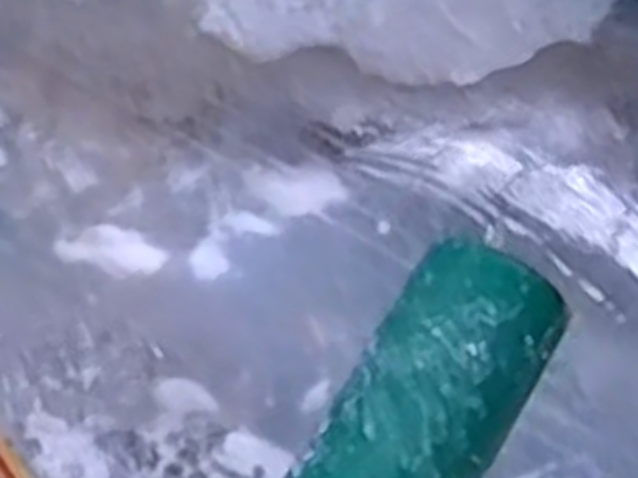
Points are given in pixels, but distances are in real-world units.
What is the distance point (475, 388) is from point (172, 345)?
0.73 metres

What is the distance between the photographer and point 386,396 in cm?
63.5

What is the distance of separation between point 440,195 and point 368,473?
820mm

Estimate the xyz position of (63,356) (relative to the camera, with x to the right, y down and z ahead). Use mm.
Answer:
(-263, 121, 1321)

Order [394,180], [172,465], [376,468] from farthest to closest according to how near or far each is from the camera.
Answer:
[394,180]
[172,465]
[376,468]

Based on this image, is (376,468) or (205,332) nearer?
(376,468)

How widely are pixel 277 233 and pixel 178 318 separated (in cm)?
13.9

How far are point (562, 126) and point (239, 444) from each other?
1.683 ft

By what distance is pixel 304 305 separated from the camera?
4.389 ft

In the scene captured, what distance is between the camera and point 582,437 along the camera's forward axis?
1294mm

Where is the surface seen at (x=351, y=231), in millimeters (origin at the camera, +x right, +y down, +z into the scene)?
(36, -8, 1380)

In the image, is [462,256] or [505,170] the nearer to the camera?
[462,256]

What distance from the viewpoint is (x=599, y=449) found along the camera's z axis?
129.5 centimetres

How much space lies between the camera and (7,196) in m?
1.38

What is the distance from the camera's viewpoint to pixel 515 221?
1405 mm

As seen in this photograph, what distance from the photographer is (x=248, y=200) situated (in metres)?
1.40

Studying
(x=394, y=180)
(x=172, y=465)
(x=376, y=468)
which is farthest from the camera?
(x=394, y=180)

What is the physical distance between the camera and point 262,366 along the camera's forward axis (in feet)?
4.33

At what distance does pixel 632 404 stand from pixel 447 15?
1.597ft

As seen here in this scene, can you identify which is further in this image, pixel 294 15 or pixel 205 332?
pixel 294 15

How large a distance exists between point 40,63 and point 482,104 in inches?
20.06

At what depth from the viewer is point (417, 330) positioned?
0.65 meters

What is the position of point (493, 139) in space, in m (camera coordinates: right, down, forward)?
(0.198, -0.113, 1.444)
